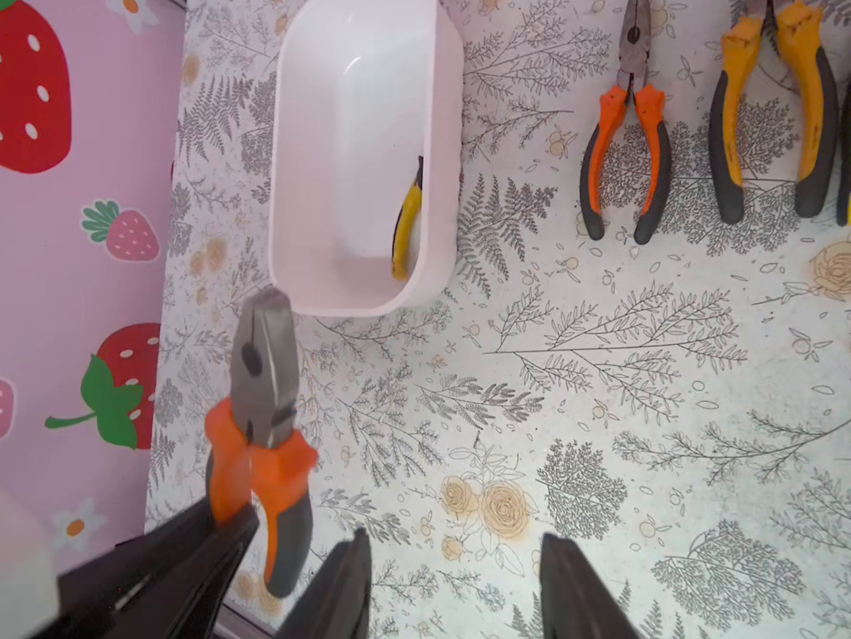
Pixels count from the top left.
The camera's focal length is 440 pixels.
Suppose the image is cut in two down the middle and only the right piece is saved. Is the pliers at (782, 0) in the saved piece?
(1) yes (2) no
1
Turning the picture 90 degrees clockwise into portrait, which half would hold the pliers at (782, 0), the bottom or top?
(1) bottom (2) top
1
